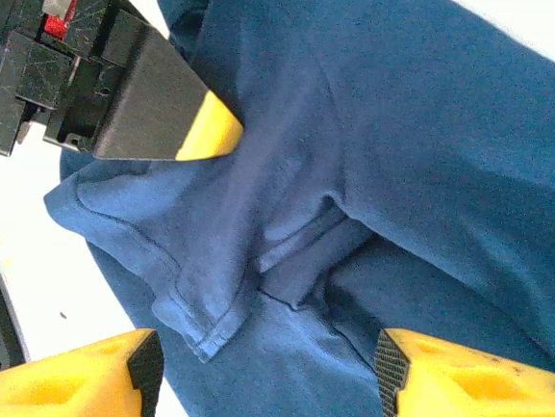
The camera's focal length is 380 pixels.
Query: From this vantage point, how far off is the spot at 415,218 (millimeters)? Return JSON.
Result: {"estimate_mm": 146}
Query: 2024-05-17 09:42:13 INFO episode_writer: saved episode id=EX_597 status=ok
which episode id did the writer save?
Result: EX_597
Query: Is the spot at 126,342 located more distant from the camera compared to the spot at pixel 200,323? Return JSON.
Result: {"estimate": false}
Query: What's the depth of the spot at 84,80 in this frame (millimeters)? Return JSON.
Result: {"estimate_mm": 139}
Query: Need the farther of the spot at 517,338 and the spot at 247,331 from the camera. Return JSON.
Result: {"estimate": "spot at 247,331"}
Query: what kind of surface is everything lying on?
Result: A plain white surface
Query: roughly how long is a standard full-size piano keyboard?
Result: About 1.2 m
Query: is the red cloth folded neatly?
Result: It's blue, and it's crumpled, not neatly folded.
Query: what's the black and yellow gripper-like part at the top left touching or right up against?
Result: It's right up against the crumpled fabric.
